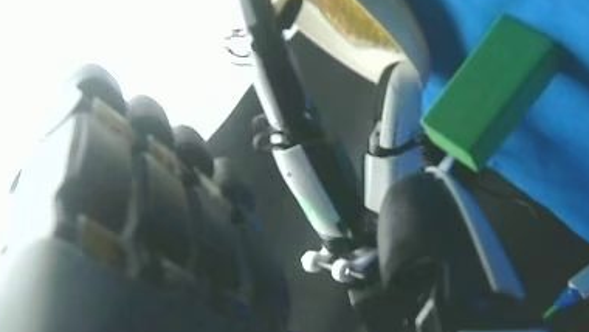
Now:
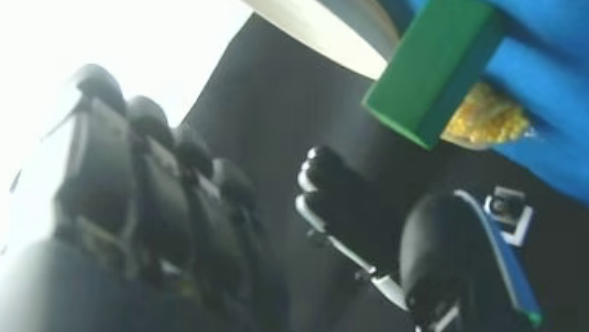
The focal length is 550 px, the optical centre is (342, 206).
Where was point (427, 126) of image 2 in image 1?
[478, 149]
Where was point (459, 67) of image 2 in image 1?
[513, 96]
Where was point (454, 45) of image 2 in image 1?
[511, 75]
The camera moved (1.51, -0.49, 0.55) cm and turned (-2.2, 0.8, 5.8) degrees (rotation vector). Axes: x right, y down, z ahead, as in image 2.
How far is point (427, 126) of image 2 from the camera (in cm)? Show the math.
Match in image 1: (478, 149)
Lens distortion: small
Corrected for the turn = (478, 149) rotated by (2.2, -0.8, -5.8) degrees = (463, 115)
Parallax in x = 463 - 427 = 36 px
Pixels from centre = 463 - 342 = 121 px
Depth = (focal length * move right - pixels from centre * move ahead) / parallax = (550 * 1.51 - 121 * 0.55) / 36 = (830.5 - 66.55) / 36 = 763.95 / 36 = 21.2 cm
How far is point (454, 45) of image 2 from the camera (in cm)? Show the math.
Match in image 1: (511, 75)
Lens distortion: small
Corrected for the turn = (511, 75) rotated by (2.2, -0.8, -5.8) degrees = (489, 37)
Parallax in x = 489 - 454 = 35 px
Pixels from centre = 489 - 342 = 147 px
Depth = (focal length * move right - pixels from centre * move ahead) / parallax = (550 * 1.51 - 147 * 0.55) / 35 = (830.5 - 80.85) / 35 = 749.65 / 35 = 21.4 cm
